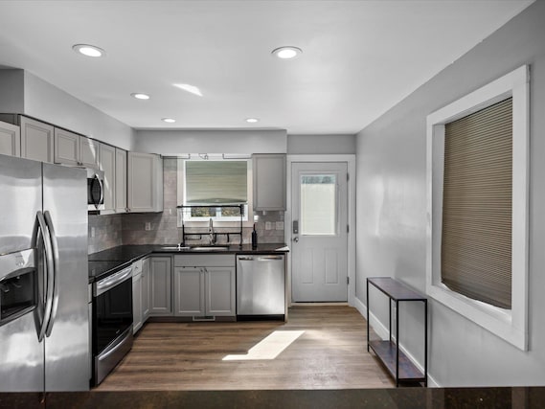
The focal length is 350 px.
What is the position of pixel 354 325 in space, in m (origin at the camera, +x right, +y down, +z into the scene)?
(1.00, 1.46, 4.20)

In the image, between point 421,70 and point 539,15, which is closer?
point 539,15

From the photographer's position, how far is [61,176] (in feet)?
6.70

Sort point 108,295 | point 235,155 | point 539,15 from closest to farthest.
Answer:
point 539,15 < point 108,295 < point 235,155

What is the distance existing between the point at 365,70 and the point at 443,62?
520 mm

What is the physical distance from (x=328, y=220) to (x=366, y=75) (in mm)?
2680

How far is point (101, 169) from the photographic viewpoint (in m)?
3.61

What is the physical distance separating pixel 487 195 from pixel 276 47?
160 centimetres

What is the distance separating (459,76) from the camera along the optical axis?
91.8 inches

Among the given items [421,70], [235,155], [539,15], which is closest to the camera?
[539,15]

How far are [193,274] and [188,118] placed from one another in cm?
188

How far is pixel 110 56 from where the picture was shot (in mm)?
2231

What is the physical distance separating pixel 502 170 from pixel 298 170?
3133mm

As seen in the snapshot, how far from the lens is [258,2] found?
1646 mm

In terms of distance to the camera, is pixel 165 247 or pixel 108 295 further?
pixel 165 247

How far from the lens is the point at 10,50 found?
2130 mm

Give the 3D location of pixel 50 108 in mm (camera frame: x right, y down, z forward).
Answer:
(-1768, -762, 2729)

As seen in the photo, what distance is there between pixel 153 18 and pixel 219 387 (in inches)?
103

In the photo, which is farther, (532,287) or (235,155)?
(235,155)

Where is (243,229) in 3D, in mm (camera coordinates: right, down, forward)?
(-409, 352, 4894)

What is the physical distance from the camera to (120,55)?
7.27ft

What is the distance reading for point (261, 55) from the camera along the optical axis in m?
2.23

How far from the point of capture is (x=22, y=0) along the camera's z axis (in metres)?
1.61
